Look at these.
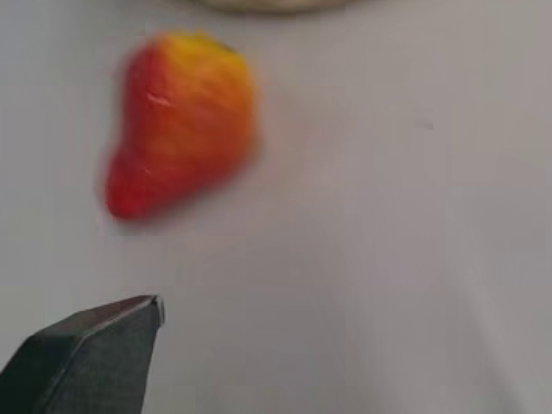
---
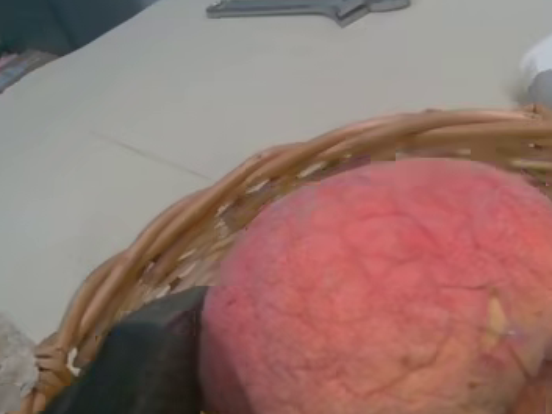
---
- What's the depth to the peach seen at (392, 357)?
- About 6.7 cm.
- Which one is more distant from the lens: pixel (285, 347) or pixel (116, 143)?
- Pixel (116, 143).
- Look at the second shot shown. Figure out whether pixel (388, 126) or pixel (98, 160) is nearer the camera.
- Pixel (388, 126).
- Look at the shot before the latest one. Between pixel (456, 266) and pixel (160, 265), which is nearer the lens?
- Pixel (456, 266).
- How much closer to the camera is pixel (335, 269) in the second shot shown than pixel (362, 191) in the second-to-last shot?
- 13.5 cm.
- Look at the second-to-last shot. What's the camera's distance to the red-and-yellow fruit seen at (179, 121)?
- About 20.3 cm.
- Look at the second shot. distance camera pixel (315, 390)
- About 6.8 cm.
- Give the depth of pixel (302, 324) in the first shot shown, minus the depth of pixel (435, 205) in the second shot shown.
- 11.0 cm.
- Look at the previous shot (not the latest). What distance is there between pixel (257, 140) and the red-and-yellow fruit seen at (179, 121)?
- About 3.9 cm.
